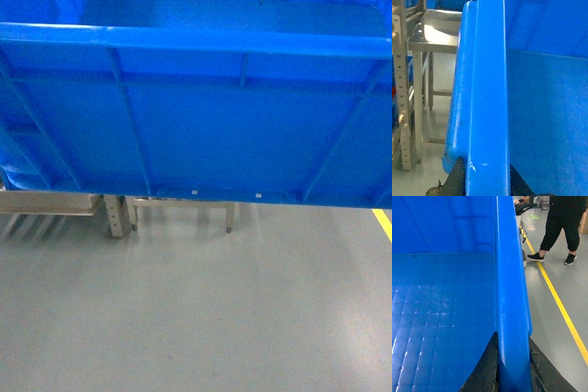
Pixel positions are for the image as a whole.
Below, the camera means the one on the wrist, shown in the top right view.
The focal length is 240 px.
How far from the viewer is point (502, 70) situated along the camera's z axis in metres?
0.102

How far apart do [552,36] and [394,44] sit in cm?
77.9

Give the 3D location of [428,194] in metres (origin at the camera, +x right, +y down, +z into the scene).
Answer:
(-0.023, 0.037, 0.087)

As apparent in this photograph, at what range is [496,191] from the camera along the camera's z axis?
7.5cm

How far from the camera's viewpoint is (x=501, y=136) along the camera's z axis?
0.087m

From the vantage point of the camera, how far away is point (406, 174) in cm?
130.1

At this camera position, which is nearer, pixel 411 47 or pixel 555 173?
pixel 555 173

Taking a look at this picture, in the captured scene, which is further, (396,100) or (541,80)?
(396,100)

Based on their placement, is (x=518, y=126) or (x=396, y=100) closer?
(x=518, y=126)

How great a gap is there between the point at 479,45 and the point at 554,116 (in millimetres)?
202

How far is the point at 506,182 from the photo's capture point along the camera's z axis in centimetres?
8.1

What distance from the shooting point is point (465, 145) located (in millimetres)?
89

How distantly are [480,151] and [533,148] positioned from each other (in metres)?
0.189

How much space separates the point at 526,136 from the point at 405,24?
815mm

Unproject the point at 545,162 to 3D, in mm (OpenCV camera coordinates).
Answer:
(57, 67, 255)

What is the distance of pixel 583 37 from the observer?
30.4 cm

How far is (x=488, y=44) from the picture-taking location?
0.109 m
